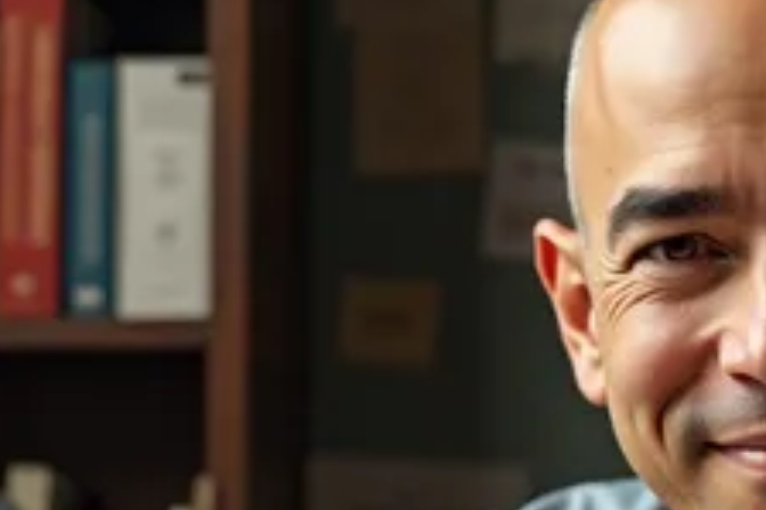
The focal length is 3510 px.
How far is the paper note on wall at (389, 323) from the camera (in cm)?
315.0
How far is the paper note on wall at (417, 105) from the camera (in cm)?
315.6
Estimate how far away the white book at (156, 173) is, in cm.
288.3
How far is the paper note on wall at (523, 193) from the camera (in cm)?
314.3
